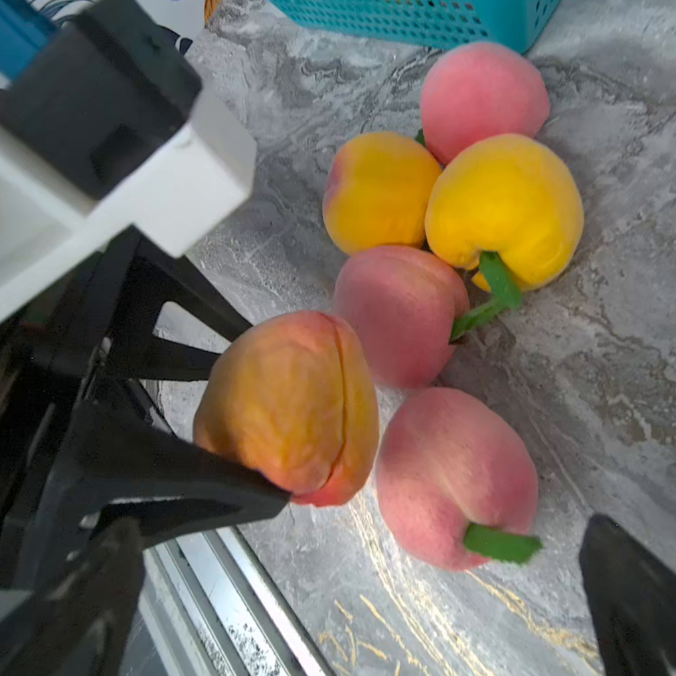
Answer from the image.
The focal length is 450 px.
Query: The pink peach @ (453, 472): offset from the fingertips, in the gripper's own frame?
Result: Right 3.3 cm, then down 5.0 cm, then forward 6.5 cm
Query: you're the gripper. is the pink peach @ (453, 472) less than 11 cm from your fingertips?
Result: Yes
